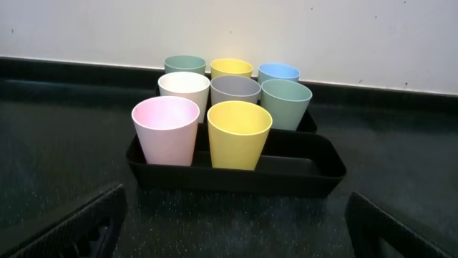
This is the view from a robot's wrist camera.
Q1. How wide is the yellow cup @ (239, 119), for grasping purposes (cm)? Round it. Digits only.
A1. 6

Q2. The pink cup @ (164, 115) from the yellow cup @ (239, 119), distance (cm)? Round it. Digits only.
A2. 9

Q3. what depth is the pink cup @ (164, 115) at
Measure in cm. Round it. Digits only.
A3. 29

